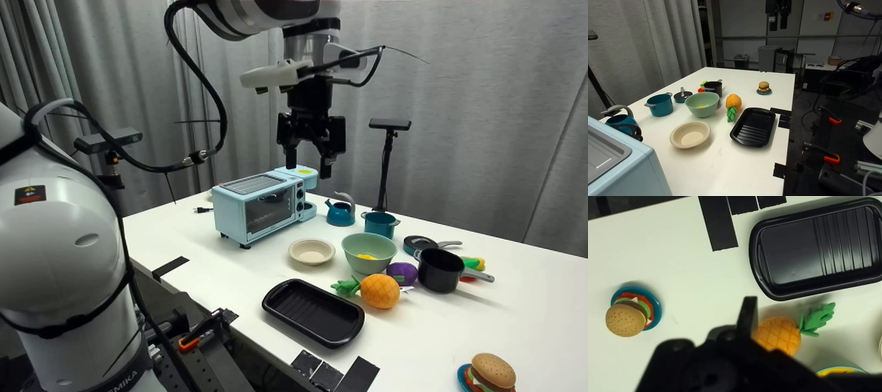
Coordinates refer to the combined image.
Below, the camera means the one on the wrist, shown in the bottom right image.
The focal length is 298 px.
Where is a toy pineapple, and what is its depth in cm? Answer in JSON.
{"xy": [778, 335], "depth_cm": 53.4}
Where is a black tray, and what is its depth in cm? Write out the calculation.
Position in the image: (791, 249)
Edges: (814, 208), (832, 291)
Apparent size = √((832 - 814)² + (291 - 208)²) = 85 px
Actual size ≈ 15.5 cm
Depth = focal length · actual size / apparent size = 298 · 15.5 / 85 = 54.3 cm
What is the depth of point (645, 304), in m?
0.567
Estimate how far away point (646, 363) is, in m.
0.639
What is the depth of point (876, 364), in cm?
62.5
